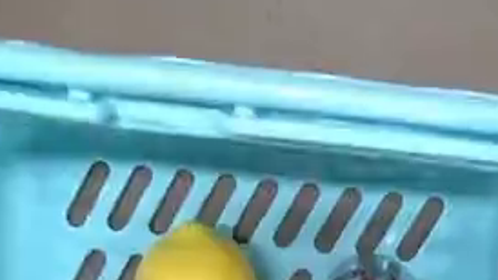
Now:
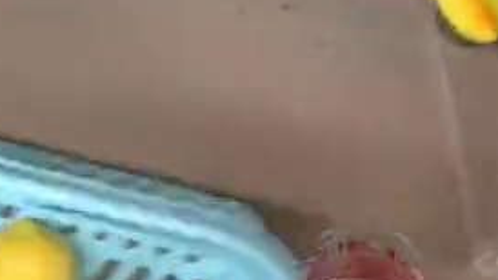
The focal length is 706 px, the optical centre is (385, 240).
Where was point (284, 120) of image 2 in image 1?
out of view
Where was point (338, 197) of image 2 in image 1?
out of view
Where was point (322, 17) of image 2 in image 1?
out of view
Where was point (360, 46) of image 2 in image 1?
out of view
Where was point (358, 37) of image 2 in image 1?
out of view
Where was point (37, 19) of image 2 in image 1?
out of view
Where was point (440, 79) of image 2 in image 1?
out of view
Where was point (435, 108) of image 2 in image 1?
out of view
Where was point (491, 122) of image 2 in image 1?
out of view
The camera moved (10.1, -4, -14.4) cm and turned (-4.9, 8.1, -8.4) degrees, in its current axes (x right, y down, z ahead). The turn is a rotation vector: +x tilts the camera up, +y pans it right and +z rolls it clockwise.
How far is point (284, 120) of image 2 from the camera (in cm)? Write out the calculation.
Same point in image 1: out of view, so can't triangulate
Depth by eye ≈ 49.3 cm
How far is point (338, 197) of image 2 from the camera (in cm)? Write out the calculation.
Same point in image 1: out of view, so can't triangulate
Depth by eye ≈ 51.3 cm
